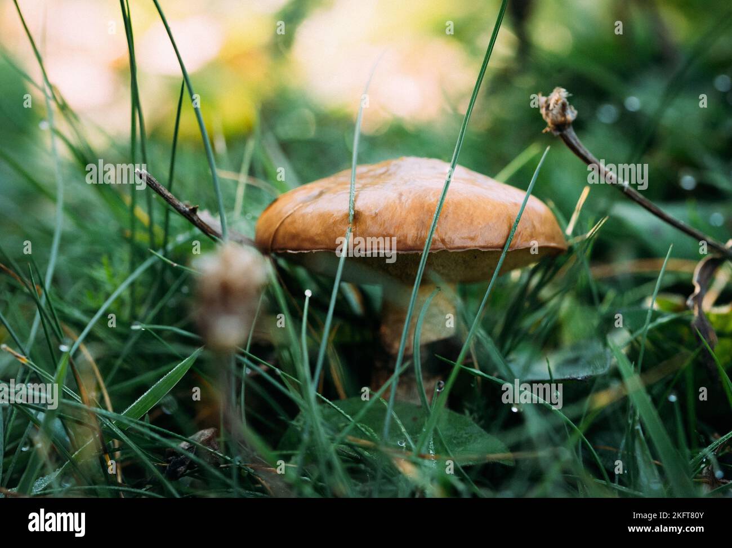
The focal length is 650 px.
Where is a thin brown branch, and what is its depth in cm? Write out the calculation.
Location: (189, 210)
Edges: (134, 172), (253, 245)
Size in the image = √((253 - 134)² + (245 - 172)²) = 140 px
Actual size ≈ 4.2 cm
Depth = focal length · actual size / size in the image = 650 · 4.2 / 140 = 19.5 cm
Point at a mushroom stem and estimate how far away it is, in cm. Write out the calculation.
Location: (432, 318)
Edges: (381, 325), (454, 307)
Size in the image = √((454 - 381)² + (325 - 307)²) = 75 px
Actual size ≈ 2.6 cm
Depth = focal length · actual size / size in the image = 650 · 2.6 / 75 = 22.5 cm
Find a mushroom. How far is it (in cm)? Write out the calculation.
Location: (407, 232)
Edges: (255, 230), (563, 239)
Size in the image = √((563 - 255)² + (239 - 230)²) = 308 px
Actual size ≈ 9.0 cm
Depth = focal length · actual size / size in the image = 650 · 9.0 / 308 = 19.0 cm
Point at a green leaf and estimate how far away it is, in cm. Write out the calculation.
Location: (414, 423)
Edges: (298, 417), (504, 445)
Size in the image = √((504 - 298)² + (445 - 417)²) = 208 px
Actual size ≈ 6.1 cm
Depth = focal length · actual size / size in the image = 650 · 6.1 / 208 = 19.1 cm
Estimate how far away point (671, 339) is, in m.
0.231
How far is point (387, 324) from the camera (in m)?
0.226
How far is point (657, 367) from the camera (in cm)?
22.1
